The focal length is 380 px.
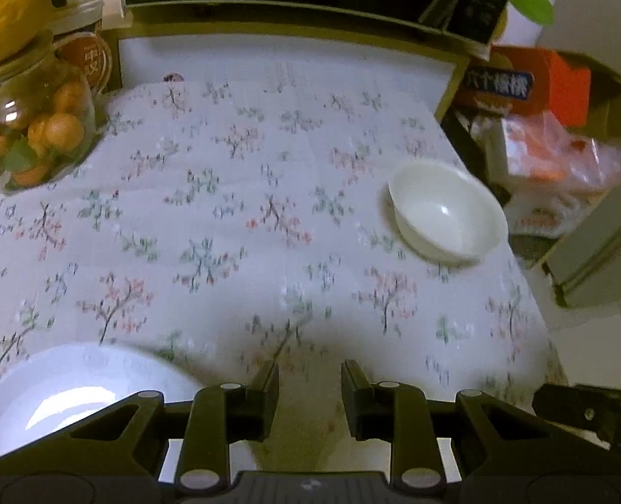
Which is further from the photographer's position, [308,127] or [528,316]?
[308,127]

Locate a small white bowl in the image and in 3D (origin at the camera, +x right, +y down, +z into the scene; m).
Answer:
[446, 212], at (0.133, -0.041, 0.350)

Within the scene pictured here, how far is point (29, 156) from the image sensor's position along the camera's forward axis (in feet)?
0.830

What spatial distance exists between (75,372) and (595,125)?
86.1 cm

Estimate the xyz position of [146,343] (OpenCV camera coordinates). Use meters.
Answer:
(-0.107, 0.058, 0.222)

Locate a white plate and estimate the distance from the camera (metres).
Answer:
(60, 393), 0.162 metres

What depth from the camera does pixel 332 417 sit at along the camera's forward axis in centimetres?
21.7

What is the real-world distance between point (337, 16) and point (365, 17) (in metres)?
0.043

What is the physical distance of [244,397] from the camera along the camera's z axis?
97 mm

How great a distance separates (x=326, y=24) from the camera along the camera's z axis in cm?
41.7

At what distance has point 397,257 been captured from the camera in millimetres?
309

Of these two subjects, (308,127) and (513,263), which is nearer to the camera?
(513,263)

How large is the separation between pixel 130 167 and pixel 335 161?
19.8 cm

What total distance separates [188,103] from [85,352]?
1.023ft

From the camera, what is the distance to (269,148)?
1.188ft

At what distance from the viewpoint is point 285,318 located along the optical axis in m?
0.253

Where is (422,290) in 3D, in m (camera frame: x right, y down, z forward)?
(0.090, 0.030, 0.292)

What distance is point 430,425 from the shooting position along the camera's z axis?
7.4 cm

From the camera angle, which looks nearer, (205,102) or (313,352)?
(313,352)
